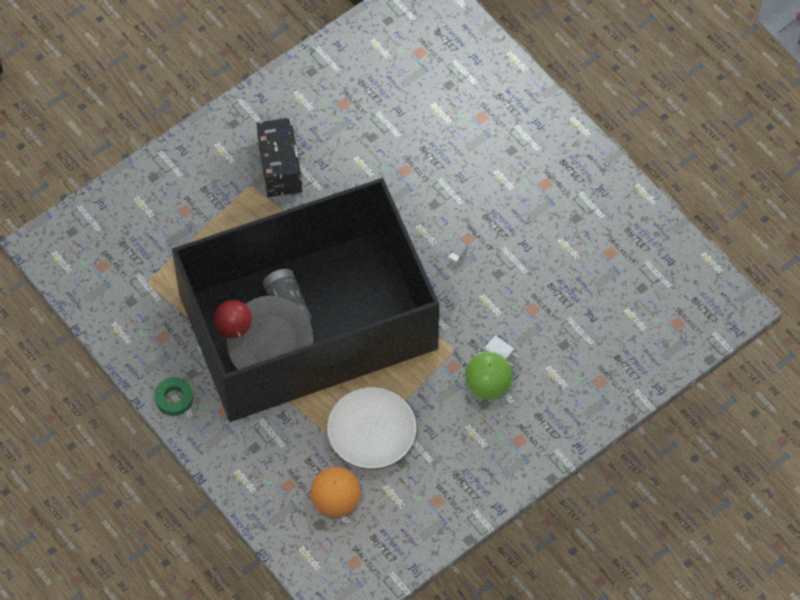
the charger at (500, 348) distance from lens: 4.43 meters.
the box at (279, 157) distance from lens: 4.55 meters.
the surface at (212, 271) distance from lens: 4.46 meters.
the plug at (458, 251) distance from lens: 4.53 meters.
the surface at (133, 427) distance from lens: 5.39 meters.
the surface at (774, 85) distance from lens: 5.78 meters.
